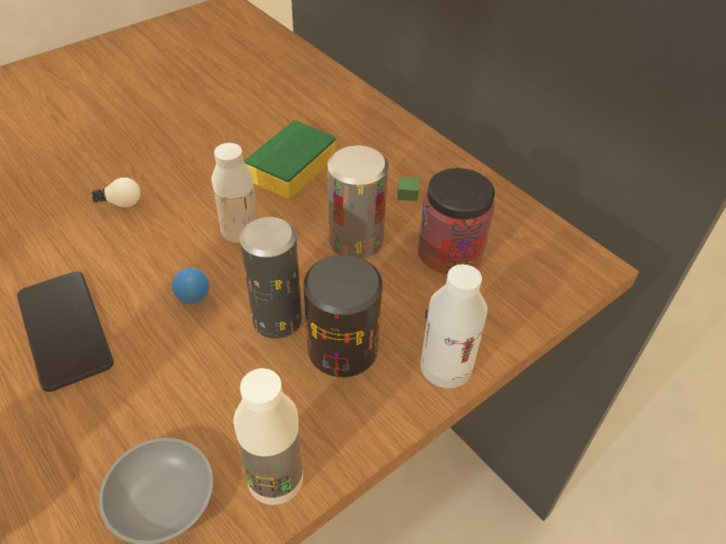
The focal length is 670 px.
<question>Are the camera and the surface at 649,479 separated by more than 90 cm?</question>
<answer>Yes.</answer>
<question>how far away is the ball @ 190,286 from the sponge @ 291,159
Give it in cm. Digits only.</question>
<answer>23.7</answer>
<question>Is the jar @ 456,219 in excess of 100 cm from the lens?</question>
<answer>No.</answer>
